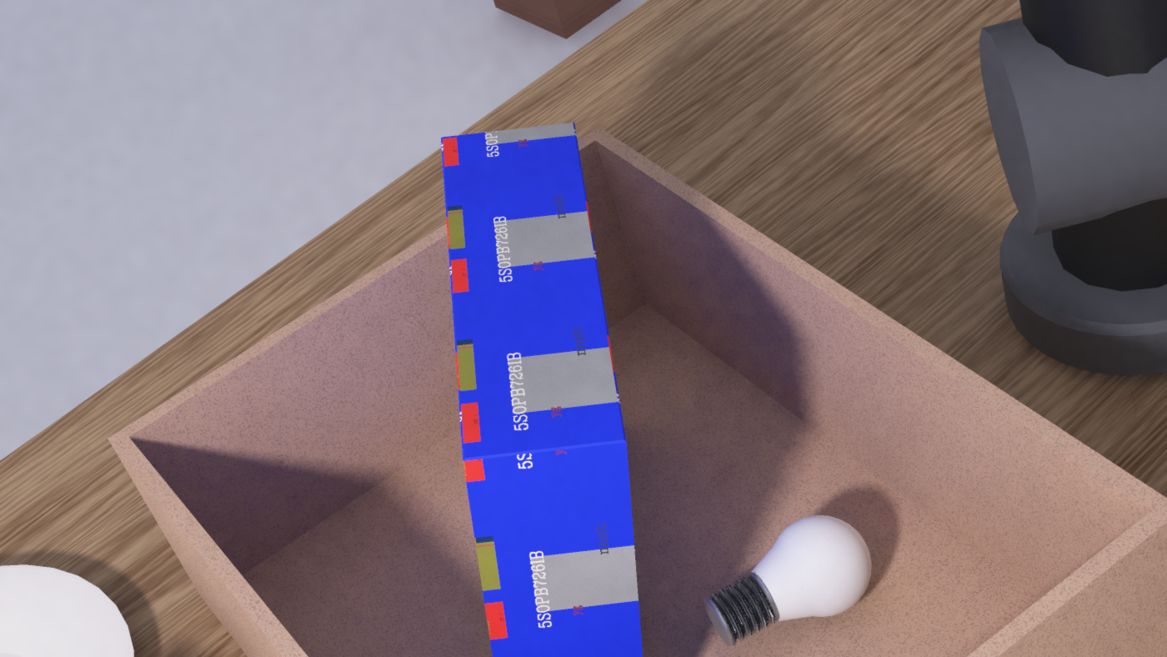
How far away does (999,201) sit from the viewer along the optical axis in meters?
1.091

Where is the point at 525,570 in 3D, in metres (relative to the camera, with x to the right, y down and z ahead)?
(-0.023, 0.097, 0.783)

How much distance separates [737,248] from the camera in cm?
94.5

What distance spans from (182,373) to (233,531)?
18.7cm

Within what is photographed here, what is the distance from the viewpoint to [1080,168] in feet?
2.935

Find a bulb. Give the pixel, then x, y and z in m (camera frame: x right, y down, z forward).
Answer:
[795, 579], at (0.095, 0.113, 0.876)

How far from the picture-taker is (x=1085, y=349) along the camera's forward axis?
0.964 meters

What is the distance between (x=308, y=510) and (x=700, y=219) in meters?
0.259

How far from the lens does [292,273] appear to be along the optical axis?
120.7 cm

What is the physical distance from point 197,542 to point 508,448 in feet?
0.657

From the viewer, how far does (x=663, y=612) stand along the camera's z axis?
0.929 metres

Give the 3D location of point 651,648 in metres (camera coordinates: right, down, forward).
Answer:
(0.032, 0.150, 0.915)

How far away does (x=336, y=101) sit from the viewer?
2631 millimetres

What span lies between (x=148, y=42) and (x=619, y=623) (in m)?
2.238

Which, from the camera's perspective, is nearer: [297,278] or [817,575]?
[817,575]

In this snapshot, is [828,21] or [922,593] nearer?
[922,593]

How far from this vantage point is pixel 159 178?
2.601m

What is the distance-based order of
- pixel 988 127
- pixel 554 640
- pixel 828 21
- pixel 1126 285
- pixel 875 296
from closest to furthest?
pixel 554 640 → pixel 1126 285 → pixel 875 296 → pixel 988 127 → pixel 828 21
